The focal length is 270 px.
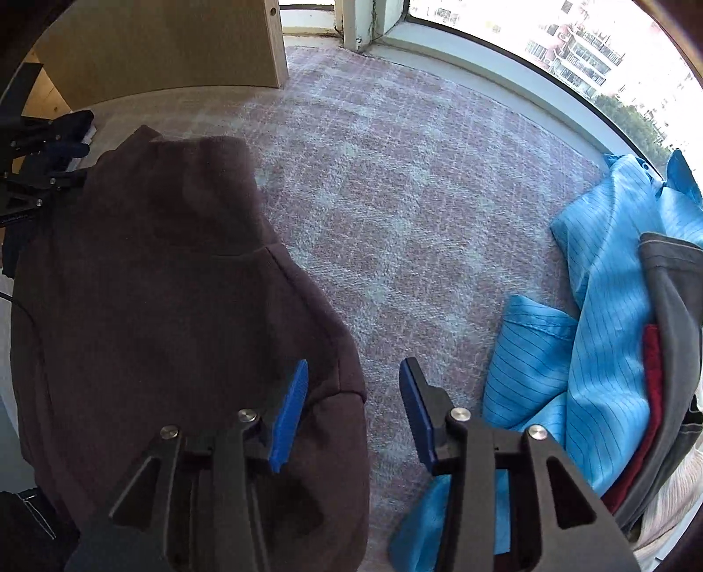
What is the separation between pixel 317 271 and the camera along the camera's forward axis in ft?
0.526

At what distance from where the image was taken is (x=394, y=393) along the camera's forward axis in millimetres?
148

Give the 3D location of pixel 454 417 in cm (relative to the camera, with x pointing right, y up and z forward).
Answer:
(3.3, -3.9, 7.5)

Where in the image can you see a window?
(571, 49)

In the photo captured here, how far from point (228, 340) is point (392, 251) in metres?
0.108

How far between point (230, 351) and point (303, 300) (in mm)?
51

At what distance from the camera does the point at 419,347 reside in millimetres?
151

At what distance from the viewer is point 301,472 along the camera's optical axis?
4.75 inches

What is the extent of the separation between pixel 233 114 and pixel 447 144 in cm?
18.1

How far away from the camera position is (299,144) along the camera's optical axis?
174 millimetres

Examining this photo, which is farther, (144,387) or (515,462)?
(144,387)

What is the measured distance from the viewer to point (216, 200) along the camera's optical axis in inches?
5.58

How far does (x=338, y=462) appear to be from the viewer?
11.8 cm

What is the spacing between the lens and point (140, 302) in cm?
14.4

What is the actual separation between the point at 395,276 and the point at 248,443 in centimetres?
12.0

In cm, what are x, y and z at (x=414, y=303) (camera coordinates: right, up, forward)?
(3.8, -0.5, 15.5)

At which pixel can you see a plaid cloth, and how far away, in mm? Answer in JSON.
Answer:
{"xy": [418, 185], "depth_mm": 166}

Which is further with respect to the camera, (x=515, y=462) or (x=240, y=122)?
(x=240, y=122)
